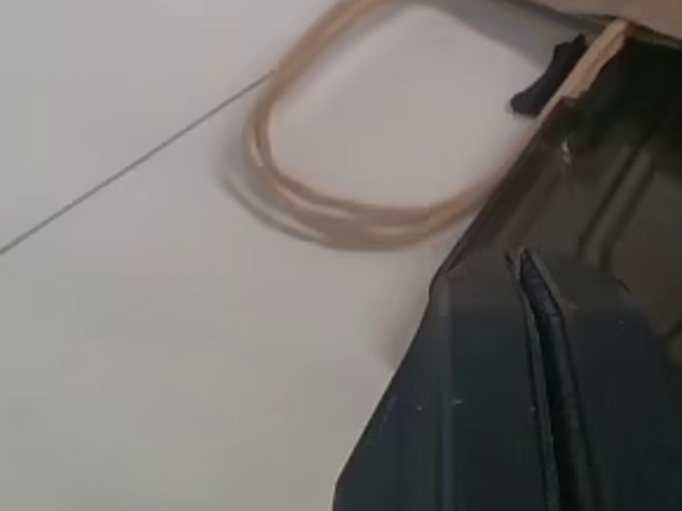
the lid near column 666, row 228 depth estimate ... 8 inches
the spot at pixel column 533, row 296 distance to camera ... 3 inches
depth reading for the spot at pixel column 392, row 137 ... 10 inches
